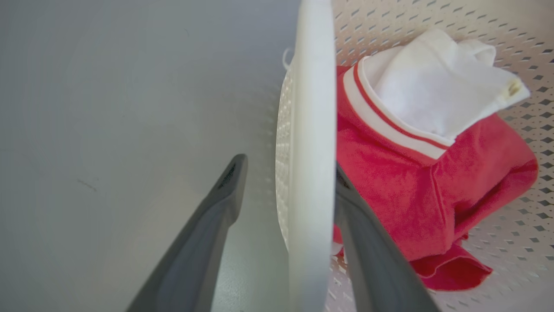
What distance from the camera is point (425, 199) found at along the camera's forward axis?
0.13 metres

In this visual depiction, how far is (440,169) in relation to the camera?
0.433 feet

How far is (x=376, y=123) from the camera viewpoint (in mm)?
114

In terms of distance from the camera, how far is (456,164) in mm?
132

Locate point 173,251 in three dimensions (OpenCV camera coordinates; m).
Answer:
(-0.031, 0.031, 0.064)

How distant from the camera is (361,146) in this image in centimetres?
13.2

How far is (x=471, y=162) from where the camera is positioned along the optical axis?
130 mm

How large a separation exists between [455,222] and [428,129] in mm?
83

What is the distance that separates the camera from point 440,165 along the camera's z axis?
13.1 centimetres

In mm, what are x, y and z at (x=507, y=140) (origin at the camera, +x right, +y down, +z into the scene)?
(151, -6, 131)

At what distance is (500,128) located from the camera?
13.2 centimetres

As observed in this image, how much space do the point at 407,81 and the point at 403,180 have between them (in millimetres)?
62

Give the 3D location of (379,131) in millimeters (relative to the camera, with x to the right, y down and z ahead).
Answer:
(57, -10, 116)

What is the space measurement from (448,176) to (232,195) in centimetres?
13.6

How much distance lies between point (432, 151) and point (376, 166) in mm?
31

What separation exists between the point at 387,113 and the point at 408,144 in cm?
2.3

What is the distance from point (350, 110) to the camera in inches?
4.64
